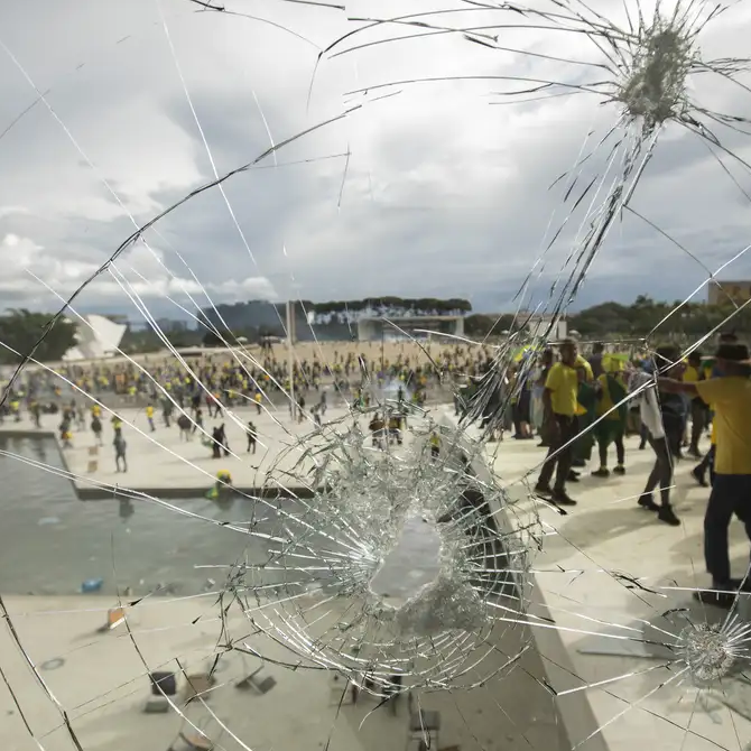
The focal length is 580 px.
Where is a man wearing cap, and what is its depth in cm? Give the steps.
Position in the image: (736, 465)
Opposite edges: (728, 605), (739, 344)
Size in pixels = √((739 − 728)² + (605 − 344)²) = 261 px
Real size ≈ 183.1 cm
Distance = focal length × real size / size in pixels = 580 × 183.1 / 261 = 406.9 cm
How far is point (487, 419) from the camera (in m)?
4.322
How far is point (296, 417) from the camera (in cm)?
485.5
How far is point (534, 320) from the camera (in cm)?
397.4
